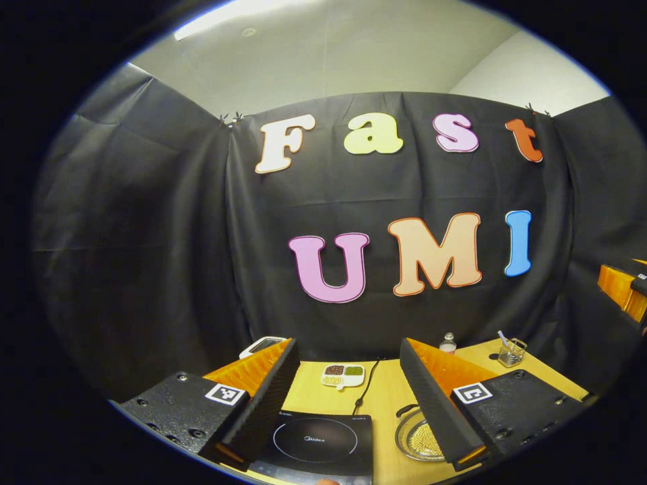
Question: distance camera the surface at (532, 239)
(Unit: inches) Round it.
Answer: Around 23 inches.

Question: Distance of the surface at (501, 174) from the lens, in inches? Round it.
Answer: 25 inches from the camera.

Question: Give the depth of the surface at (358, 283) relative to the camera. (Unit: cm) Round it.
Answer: The camera is 76 centimetres from the surface at (358, 283).

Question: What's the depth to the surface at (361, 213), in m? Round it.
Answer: That's 0.76 metres.

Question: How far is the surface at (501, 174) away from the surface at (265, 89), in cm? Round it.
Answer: That's roughly 141 centimetres.

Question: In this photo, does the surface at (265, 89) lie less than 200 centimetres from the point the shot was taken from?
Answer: Yes

